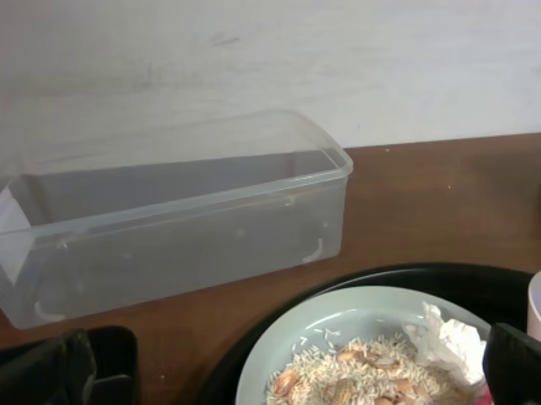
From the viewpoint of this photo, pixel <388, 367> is 0.255m away.
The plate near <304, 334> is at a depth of 0.297m.
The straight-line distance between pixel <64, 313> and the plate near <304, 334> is 0.201m.
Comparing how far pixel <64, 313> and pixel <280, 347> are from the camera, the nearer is pixel <280, 347>.
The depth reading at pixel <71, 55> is 0.536m.
